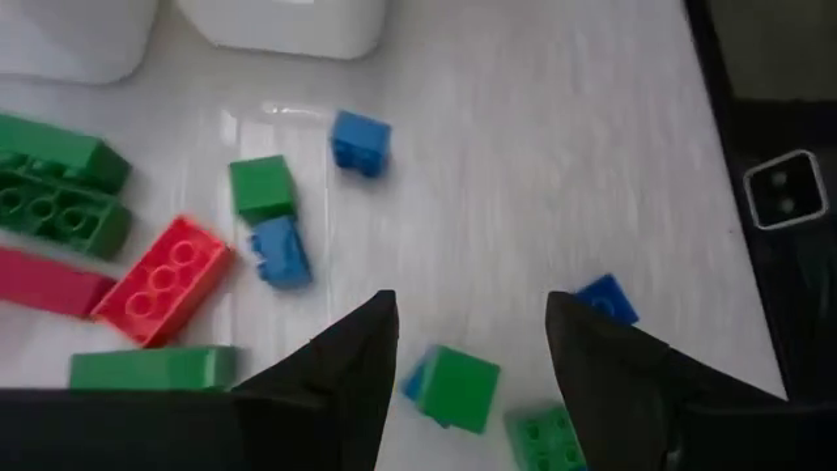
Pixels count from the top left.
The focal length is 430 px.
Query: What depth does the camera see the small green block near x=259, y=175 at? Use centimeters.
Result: Close to 22.8 cm.
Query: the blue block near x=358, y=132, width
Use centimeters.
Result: My estimate is 3.3 cm.
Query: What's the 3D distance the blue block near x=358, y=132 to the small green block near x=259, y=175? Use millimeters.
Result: About 60 mm apart.
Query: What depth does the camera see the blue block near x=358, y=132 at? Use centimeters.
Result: About 24.4 cm from the camera.
